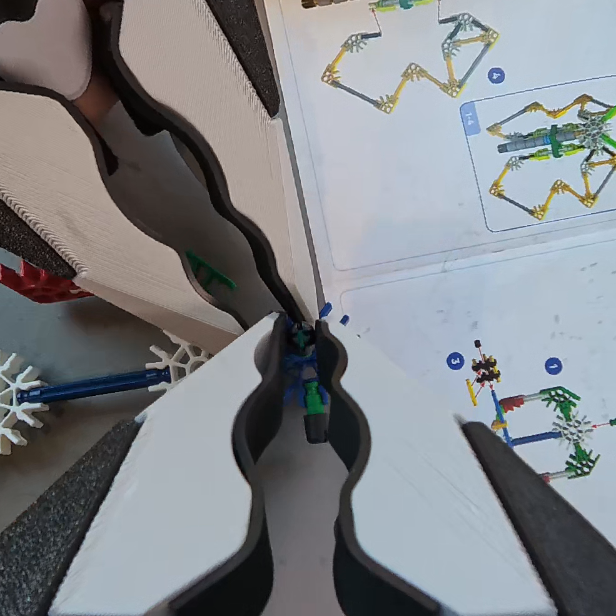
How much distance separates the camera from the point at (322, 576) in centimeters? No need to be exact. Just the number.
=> 17
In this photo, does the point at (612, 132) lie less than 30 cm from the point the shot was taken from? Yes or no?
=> yes
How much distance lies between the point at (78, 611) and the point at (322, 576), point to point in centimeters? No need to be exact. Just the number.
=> 14
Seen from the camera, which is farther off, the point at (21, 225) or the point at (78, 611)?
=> point at (21, 225)
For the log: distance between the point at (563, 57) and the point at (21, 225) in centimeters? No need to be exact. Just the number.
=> 21
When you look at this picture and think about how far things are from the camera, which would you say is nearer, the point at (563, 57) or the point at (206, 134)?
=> point at (206, 134)
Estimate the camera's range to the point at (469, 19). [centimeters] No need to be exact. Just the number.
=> 23
